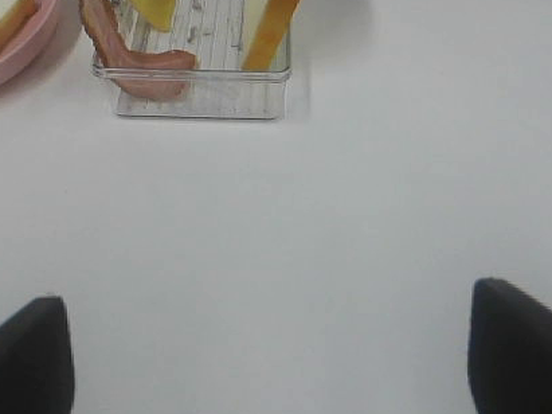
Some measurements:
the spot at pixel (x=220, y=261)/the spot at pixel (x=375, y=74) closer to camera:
The spot at pixel (x=220, y=261).
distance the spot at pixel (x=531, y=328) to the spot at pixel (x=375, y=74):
418 mm.
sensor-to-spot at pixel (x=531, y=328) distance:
100 mm.
